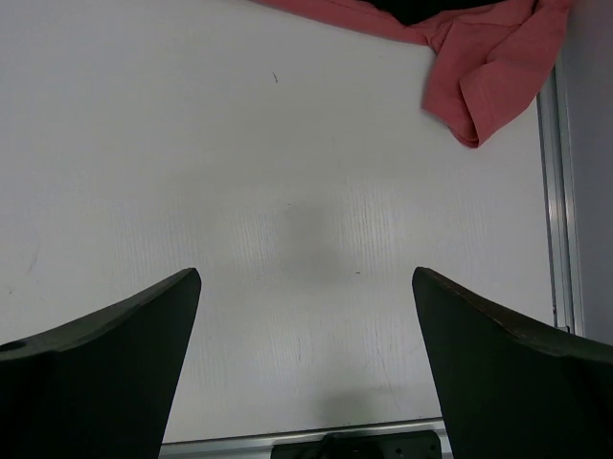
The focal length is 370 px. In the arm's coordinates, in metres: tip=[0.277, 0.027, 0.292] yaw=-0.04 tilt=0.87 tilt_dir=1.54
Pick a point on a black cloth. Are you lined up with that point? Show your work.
Black cloth: pixel (416, 14)
Going straight down, the gripper lands at: (309, 247)
Offset right in the picture ≈ 0.118 m
Offset up in the picture ≈ 0.257 m
Picture right, in the arm's axes = (cos(yaw), sin(yaw)) = (cos(-0.04), sin(-0.04)) = (0.999, -0.040)
Picture up, in the arm's axes = (-sin(yaw), cos(yaw)) = (0.040, 0.999)
Move = offset right * picture right + offset up * picture up = 0.118 * (0.999, -0.040) + 0.257 * (0.040, 0.999) = (0.128, 0.252) m
Goal = tip + move = (0.277, 0.027) + (0.128, 0.252) = (0.405, 0.279) m
Distance to move = sqrt(0.128^2 + 0.252^2) = 0.283 m
Lined up (within 0.02 m)? 0.283 >= 0.02, so no
